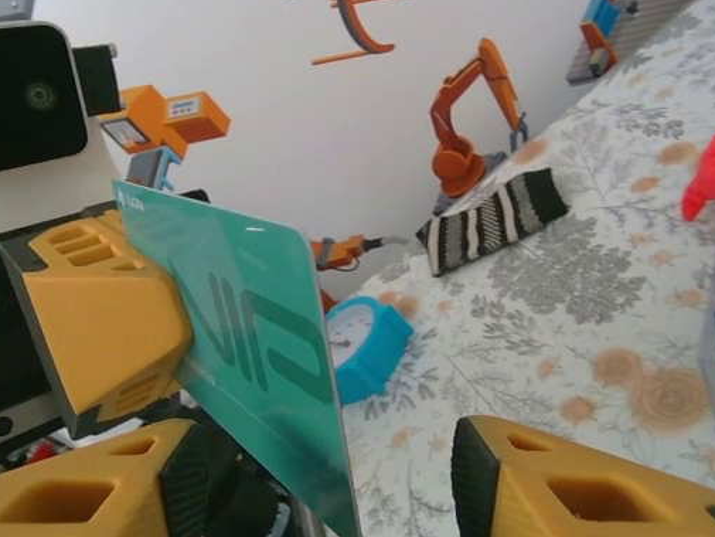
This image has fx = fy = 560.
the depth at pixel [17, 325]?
167 millimeters.
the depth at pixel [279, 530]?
464 millimeters.
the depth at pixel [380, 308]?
547 millimeters.
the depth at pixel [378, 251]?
765 millimeters.
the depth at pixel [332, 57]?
652 millimeters.
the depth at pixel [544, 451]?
80 millimeters.
